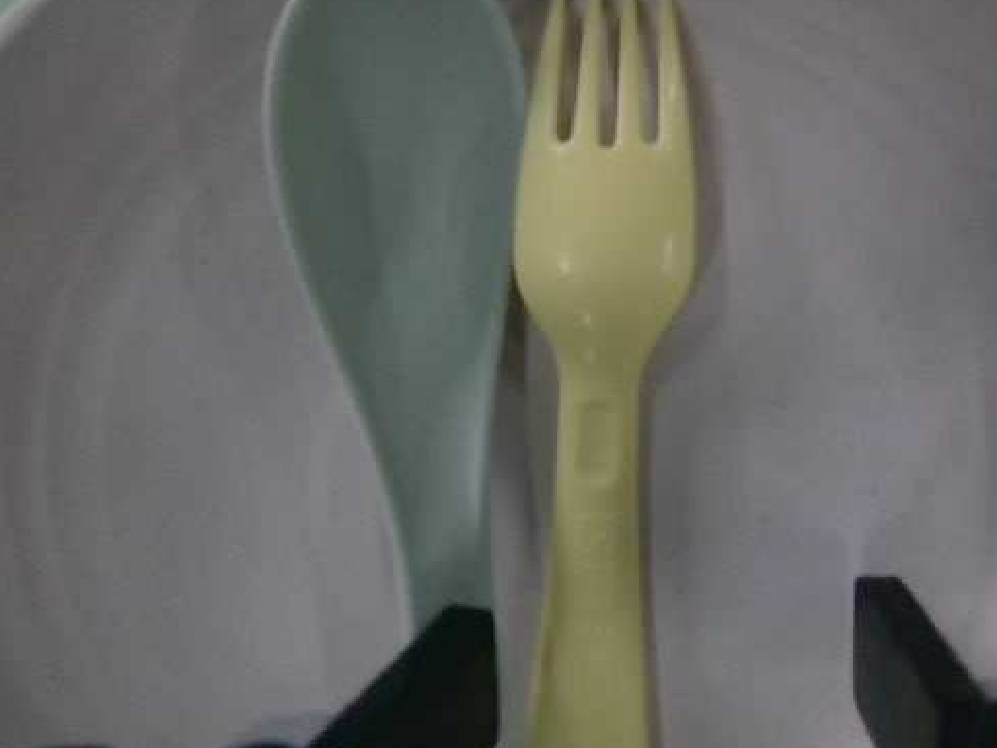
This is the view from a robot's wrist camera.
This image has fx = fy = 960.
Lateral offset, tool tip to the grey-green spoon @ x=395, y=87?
That's 42 mm left.
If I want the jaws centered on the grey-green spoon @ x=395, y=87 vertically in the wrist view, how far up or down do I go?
Should be 89 mm up.
